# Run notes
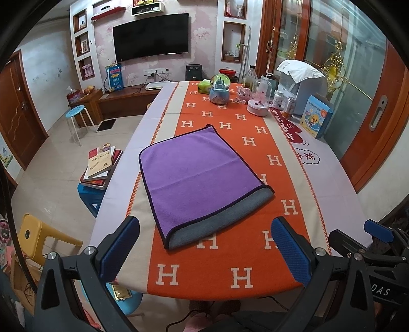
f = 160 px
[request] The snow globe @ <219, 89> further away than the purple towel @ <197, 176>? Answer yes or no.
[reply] yes
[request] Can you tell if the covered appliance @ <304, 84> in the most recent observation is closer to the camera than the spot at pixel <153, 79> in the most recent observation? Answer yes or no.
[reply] yes
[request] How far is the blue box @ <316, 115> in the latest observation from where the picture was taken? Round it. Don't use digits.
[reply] fifty-five centimetres
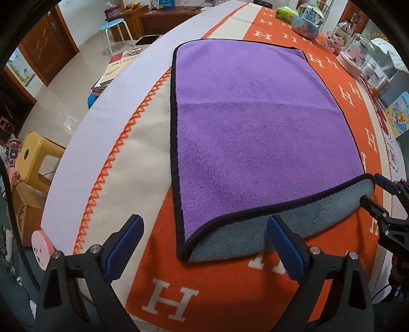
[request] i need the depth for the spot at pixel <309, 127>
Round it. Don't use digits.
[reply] seventeen centimetres
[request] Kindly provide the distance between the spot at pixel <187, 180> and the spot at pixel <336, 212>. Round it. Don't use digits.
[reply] seventeen centimetres
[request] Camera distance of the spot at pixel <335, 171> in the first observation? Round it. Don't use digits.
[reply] forty-six centimetres
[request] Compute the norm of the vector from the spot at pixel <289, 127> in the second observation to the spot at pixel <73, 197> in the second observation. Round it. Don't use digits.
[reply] twenty-seven centimetres
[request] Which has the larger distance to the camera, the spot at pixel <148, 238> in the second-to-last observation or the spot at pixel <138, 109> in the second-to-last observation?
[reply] the spot at pixel <138, 109> in the second-to-last observation
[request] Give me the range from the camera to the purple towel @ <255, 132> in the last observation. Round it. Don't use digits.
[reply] sixteen centimetres
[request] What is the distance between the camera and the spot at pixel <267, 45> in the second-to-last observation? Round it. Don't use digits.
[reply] one hundred seventeen centimetres
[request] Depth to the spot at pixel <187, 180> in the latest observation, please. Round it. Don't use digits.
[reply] fourteen centimetres
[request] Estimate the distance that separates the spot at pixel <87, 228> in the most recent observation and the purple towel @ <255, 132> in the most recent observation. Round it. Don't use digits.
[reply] twenty-one centimetres
